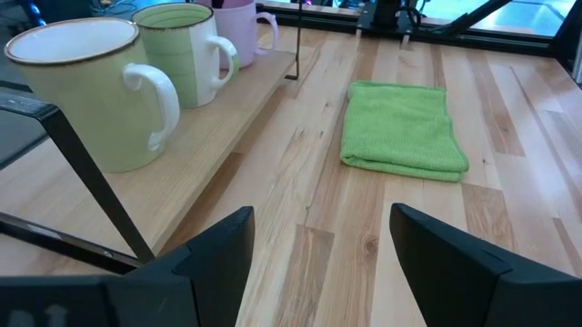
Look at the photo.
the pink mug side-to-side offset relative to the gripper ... Left by 9 centimeters
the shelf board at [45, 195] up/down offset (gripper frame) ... Down by 6 centimeters
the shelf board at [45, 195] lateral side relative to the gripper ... Left
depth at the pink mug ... 39 centimeters
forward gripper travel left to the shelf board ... 15 centimeters
